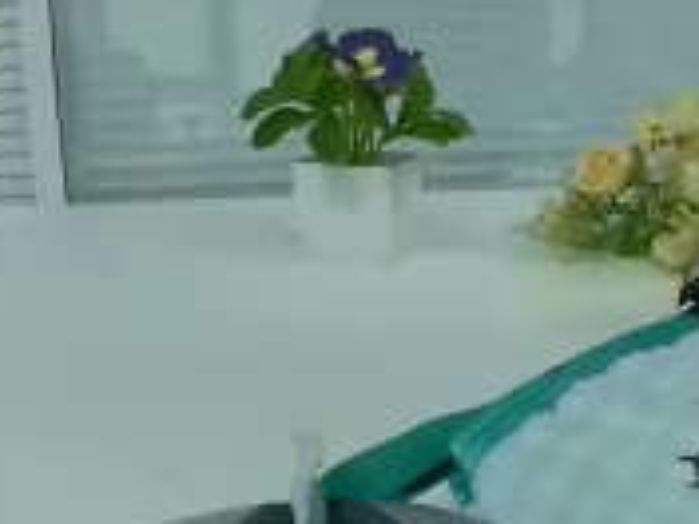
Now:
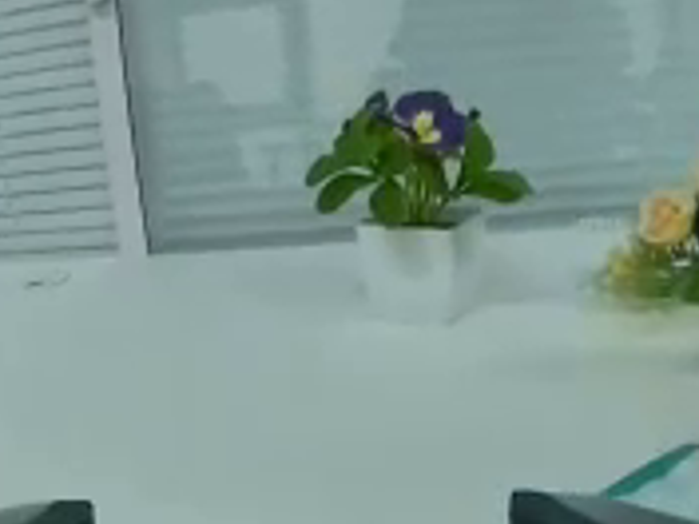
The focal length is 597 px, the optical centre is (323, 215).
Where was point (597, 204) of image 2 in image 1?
[527, 163]
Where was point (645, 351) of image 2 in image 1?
[577, 302]
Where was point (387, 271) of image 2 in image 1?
[323, 211]
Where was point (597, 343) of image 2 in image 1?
[530, 293]
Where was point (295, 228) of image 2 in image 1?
[221, 180]
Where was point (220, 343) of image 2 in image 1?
[145, 295]
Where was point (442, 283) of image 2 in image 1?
[380, 222]
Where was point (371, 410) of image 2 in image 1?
[306, 353]
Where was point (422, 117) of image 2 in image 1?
[366, 52]
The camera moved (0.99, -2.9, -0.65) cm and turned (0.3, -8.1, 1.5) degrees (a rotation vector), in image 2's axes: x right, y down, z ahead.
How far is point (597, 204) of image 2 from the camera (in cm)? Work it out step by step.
Match in image 1: (527, 163)
Lens distortion: too large to triangulate
Estimated depth ≈ 58.8 cm
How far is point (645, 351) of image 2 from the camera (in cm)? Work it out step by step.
Match in image 1: (577, 302)
Lens distortion: too large to triangulate
Estimated depth ≈ 30.7 cm
